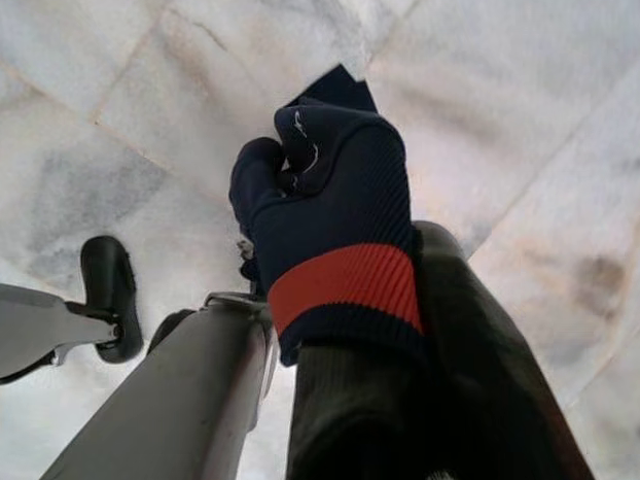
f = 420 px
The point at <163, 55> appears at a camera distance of 59.7 cm.
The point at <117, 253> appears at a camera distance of 61.6 cm.
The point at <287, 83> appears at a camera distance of 61.4 cm.
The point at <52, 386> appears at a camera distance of 66.8 cm.
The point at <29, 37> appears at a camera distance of 58.4 cm.
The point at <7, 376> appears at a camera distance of 39.2 cm.
